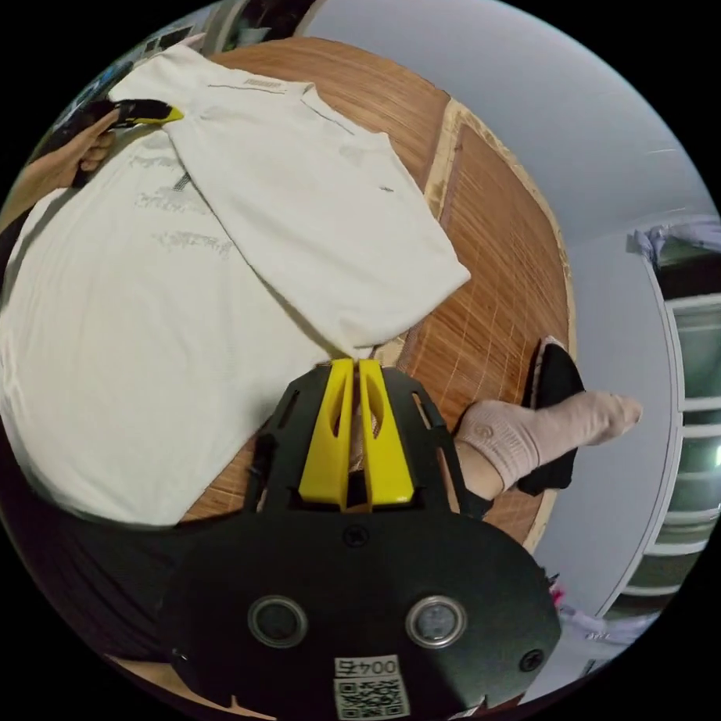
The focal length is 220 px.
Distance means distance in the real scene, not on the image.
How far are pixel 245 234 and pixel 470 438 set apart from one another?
0.38 metres

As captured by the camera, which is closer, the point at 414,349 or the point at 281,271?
the point at 281,271

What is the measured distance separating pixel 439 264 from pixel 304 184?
21.9 centimetres

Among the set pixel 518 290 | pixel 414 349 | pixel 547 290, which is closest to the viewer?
pixel 414 349

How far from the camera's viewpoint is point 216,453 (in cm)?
17.5

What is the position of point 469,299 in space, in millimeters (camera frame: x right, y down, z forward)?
(186, -105, 340)

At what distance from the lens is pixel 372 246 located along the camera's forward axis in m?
0.26

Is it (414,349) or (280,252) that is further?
(414,349)

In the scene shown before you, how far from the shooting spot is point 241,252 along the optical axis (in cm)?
19.5

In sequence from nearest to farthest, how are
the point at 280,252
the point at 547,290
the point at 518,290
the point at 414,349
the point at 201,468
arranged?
the point at 201,468, the point at 280,252, the point at 414,349, the point at 518,290, the point at 547,290

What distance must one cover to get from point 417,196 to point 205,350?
1.250ft

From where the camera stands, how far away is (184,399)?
166 mm

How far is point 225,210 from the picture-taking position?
0.614ft

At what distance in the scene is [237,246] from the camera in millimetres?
194

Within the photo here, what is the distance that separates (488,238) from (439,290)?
274 millimetres

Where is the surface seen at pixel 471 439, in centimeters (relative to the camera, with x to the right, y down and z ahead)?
(15.3, 10.7, 26.6)

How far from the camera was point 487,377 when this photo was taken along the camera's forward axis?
35.5 centimetres

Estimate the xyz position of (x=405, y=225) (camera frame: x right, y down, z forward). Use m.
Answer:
(0.065, -0.197, 0.282)

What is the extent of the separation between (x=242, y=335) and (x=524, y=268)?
0.68 meters

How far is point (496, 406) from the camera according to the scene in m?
0.29

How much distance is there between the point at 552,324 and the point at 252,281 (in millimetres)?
818

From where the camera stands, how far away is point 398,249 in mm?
271

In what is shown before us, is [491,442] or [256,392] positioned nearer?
[256,392]
